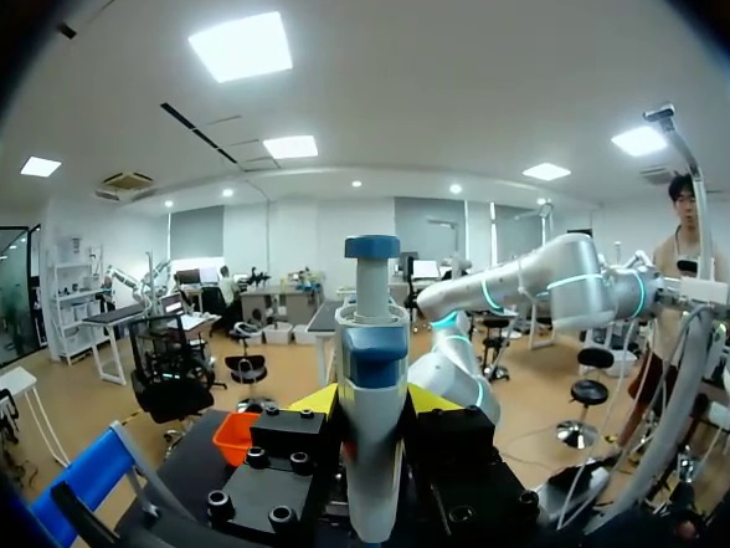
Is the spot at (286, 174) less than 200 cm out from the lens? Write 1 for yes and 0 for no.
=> 0
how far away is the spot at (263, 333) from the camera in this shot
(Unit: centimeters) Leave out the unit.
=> 361.9
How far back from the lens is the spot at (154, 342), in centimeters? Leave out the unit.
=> 154.1
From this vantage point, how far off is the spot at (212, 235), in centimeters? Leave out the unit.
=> 511.8
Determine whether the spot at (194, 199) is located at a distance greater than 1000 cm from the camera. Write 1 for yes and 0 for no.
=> 0
